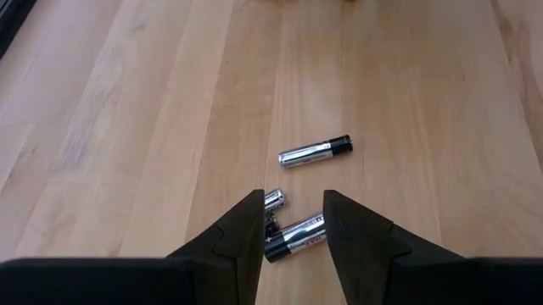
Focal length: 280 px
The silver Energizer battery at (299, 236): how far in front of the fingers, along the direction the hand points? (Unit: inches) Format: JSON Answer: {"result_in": 0.8}
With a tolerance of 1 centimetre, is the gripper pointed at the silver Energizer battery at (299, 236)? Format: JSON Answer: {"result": false}
